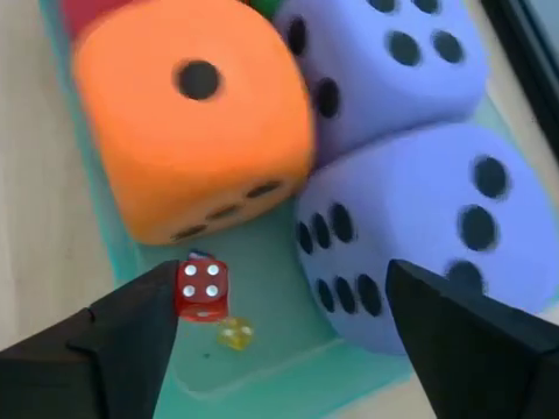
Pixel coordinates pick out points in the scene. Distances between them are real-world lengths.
The distance of pixel column 52, row 222 from pixel column 233, row 249 is about 3.5 in.
The vector from pixel column 486, row 368 to pixel column 273, row 184 has a length of 3.8 in.
Out of pixel column 233, row 249 and pixel column 246, row 165, the one further from the camera is pixel column 233, row 249.
